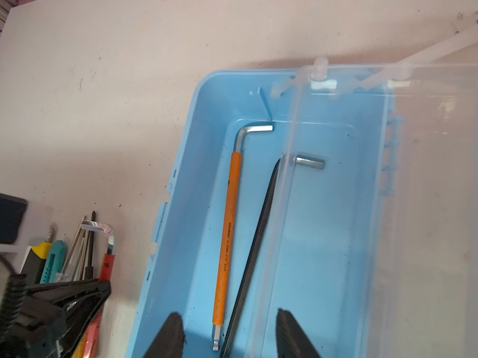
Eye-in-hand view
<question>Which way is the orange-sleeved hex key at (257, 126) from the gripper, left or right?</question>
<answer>Right</answer>
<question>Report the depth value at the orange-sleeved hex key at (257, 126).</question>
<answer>Approximately 27.3 cm</answer>
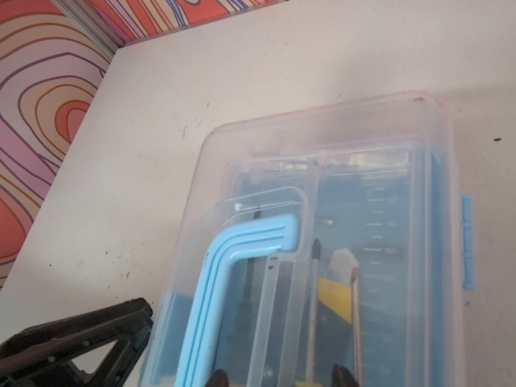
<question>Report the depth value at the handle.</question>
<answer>Approximately 13.6 cm</answer>
